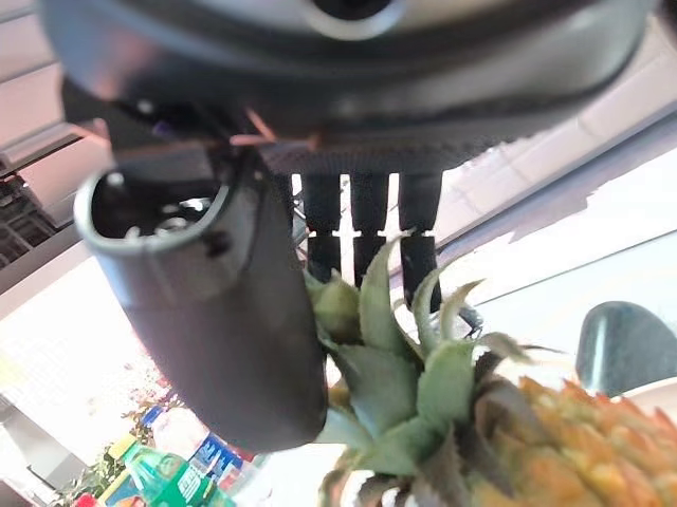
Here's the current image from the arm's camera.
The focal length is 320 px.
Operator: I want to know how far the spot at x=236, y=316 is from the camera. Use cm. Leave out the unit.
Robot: 6.1
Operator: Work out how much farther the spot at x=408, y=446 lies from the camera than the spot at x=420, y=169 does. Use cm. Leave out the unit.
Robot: 2.1
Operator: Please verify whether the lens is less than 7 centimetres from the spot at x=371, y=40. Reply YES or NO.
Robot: YES
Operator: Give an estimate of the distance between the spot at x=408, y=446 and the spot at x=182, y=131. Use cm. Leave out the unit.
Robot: 9.4
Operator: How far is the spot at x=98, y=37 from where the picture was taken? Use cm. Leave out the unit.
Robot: 4.1
